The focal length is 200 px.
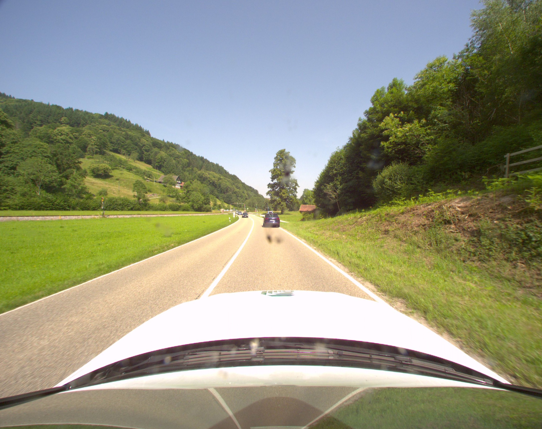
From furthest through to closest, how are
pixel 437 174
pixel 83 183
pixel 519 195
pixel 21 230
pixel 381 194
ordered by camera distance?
pixel 83 183 → pixel 21 230 → pixel 381 194 → pixel 437 174 → pixel 519 195

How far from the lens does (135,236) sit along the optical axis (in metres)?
19.0

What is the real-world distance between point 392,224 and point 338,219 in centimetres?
602

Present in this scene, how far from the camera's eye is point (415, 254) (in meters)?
6.32

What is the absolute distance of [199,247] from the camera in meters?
9.45

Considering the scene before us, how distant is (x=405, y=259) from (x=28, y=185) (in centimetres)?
9669

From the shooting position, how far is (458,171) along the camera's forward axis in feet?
40.9

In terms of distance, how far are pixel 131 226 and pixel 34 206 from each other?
197 feet

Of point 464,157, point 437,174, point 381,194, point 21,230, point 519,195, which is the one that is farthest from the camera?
point 21,230

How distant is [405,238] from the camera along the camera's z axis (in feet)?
25.1

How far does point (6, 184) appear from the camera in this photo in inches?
2502

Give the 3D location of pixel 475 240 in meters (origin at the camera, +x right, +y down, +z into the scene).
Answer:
(5.64, 0.76, 5.69)

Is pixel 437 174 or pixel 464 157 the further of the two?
pixel 437 174

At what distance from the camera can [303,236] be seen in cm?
1318

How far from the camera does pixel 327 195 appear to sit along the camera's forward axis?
1132 inches

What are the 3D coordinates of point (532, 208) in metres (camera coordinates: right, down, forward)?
(6.39, -0.12, 5.04)

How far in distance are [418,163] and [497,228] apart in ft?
49.6

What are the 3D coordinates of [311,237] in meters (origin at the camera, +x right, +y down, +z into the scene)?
(2.13, 1.40, 11.92)

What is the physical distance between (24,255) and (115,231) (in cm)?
1368

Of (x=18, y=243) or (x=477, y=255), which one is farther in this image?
(x=18, y=243)

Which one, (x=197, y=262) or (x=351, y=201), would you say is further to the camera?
(x=351, y=201)

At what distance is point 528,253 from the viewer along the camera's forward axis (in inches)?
179

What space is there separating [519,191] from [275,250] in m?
7.78
